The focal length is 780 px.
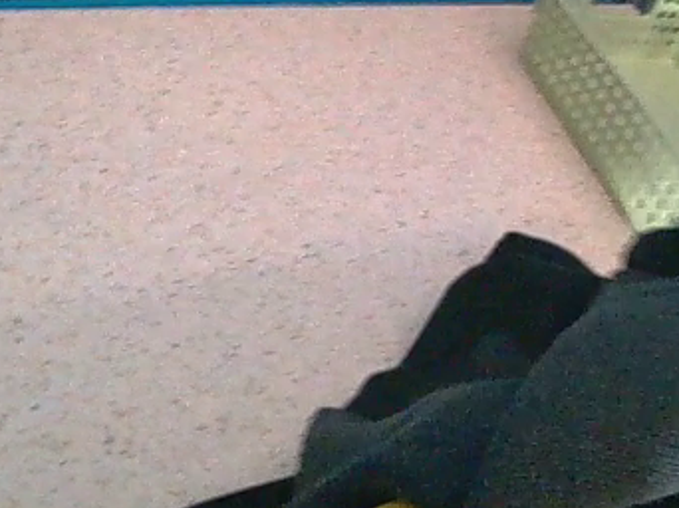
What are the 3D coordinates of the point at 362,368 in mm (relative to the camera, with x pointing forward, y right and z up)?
(449, 14, -66)

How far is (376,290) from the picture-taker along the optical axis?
1.600 ft

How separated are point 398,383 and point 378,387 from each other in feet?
0.037

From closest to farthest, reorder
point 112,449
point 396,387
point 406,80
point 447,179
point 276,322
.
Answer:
point 112,449 → point 396,387 → point 276,322 → point 447,179 → point 406,80

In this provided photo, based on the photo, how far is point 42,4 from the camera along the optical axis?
59.9 centimetres

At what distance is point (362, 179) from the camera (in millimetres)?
551

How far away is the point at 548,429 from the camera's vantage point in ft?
0.288

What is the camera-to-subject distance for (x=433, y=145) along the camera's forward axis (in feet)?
1.945

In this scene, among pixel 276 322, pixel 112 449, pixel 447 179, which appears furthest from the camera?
pixel 447 179

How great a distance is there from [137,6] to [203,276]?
0.879 ft

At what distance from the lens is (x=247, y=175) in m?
0.528

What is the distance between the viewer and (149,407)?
406 millimetres

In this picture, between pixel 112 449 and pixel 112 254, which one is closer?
pixel 112 449

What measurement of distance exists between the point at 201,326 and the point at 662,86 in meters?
0.526

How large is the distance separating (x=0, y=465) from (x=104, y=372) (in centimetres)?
6.5

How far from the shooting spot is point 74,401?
40.1cm

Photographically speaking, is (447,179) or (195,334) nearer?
(195,334)

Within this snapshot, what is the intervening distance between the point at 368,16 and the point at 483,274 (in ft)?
0.993

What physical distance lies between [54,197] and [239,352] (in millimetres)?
148

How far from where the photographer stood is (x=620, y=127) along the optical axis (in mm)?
579

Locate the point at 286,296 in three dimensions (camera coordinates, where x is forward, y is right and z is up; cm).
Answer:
(47.1, -3.0, -2.6)

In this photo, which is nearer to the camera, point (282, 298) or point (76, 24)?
point (282, 298)

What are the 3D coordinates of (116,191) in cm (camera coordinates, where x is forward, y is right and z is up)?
(49.4, -13.5, 3.8)
